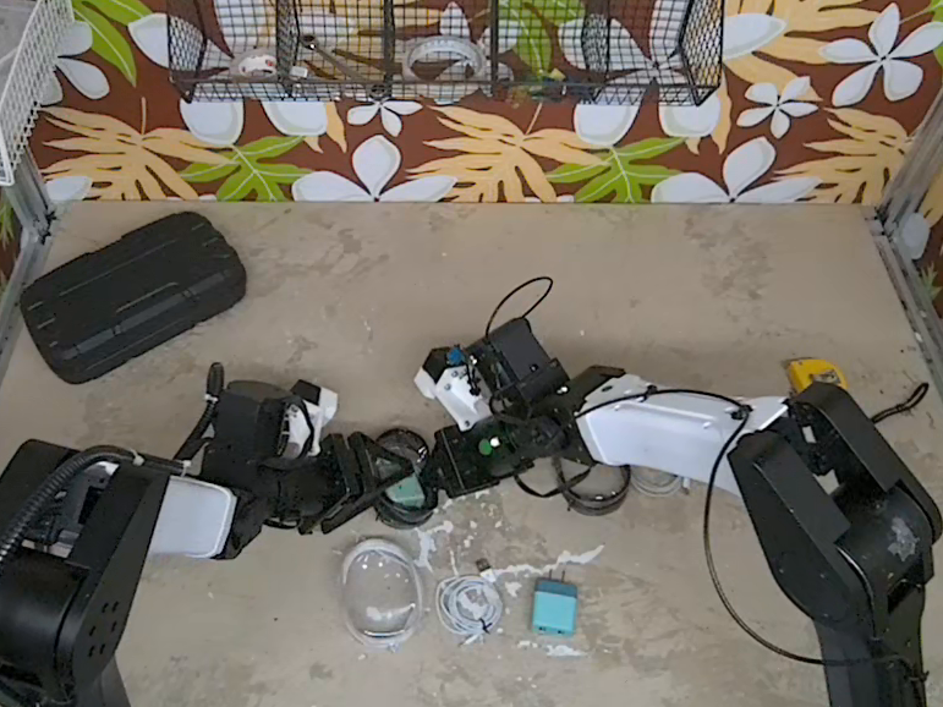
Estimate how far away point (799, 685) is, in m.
0.847
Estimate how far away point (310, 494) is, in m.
0.852
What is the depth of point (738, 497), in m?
0.563
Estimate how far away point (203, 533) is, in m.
0.707
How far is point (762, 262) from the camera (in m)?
1.190
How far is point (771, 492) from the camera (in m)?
0.535
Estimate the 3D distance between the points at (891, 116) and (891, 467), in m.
0.751
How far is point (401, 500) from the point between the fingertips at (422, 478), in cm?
4.2
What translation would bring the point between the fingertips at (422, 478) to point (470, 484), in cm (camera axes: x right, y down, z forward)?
4.6, -1.3, -9.7
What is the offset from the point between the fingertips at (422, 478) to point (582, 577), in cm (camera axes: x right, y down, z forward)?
16.4, 9.2, -4.7
